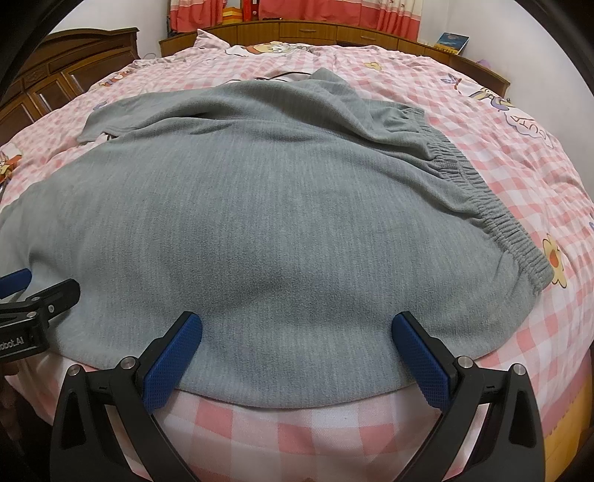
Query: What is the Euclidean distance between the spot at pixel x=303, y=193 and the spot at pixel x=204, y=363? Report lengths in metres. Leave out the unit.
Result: 0.092
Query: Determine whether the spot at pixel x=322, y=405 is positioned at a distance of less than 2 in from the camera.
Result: no
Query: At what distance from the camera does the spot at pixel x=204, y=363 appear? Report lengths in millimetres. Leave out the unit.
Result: 82
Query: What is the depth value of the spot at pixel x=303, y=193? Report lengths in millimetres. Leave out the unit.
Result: 112
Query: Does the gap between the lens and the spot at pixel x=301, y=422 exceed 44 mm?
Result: yes
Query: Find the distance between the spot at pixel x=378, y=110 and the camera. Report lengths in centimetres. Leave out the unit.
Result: 22.3
